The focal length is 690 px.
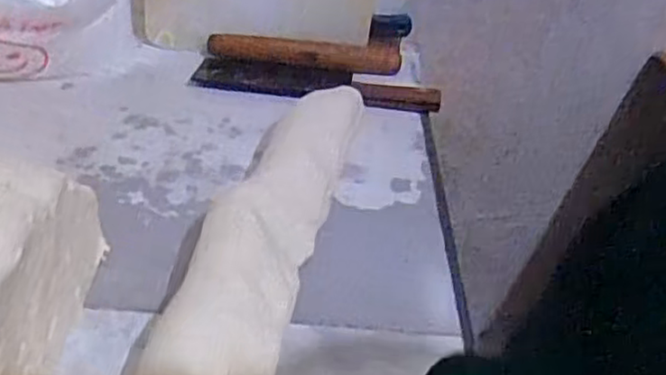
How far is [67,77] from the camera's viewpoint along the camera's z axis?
0.792 metres

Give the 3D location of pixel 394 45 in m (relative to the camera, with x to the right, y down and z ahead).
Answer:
(0.080, -0.184, 0.896)

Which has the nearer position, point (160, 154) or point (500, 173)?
point (160, 154)

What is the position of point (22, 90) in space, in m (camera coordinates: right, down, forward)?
(-0.349, -0.109, 0.779)

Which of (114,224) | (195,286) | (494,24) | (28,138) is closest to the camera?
(195,286)

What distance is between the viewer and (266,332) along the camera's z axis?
0.472 metres

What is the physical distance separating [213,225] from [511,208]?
688 millimetres

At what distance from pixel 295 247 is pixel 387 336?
102mm

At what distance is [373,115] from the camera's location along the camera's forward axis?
785mm

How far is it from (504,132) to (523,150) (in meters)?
0.046

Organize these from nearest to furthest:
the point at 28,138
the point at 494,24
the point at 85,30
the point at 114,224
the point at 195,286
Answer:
the point at 195,286
the point at 114,224
the point at 28,138
the point at 85,30
the point at 494,24

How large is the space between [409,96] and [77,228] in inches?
17.53

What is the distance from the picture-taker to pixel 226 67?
33.41 inches

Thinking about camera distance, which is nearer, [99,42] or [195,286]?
[195,286]

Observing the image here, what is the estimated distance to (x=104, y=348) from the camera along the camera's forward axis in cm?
48.7

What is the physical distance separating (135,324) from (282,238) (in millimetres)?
127

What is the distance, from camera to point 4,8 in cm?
70.7

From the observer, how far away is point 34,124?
71.5 centimetres

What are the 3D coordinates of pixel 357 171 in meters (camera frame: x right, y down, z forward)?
(0.025, -0.016, 0.705)

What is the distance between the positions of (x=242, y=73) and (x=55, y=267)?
421 millimetres

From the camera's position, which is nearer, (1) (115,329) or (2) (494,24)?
(1) (115,329)

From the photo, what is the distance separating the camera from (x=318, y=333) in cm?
51.9

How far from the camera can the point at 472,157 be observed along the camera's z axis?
1062 millimetres
